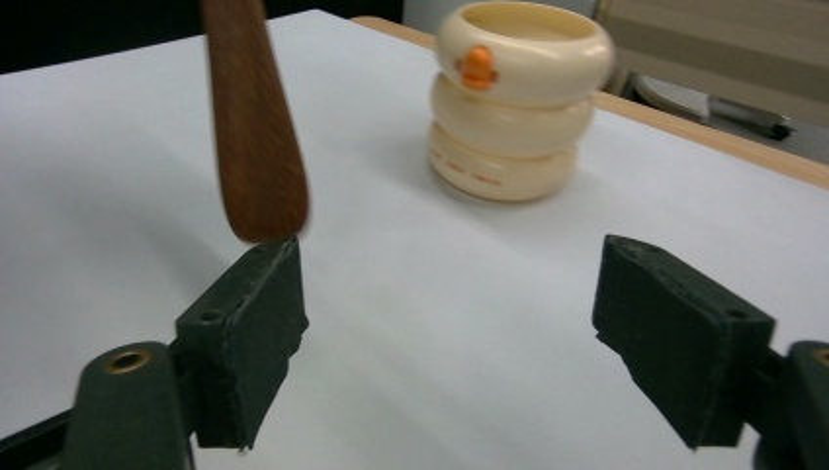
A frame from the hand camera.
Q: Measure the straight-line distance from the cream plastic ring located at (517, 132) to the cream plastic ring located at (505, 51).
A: 4.5 cm
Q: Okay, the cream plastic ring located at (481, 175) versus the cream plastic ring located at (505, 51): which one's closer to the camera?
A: the cream plastic ring located at (505, 51)
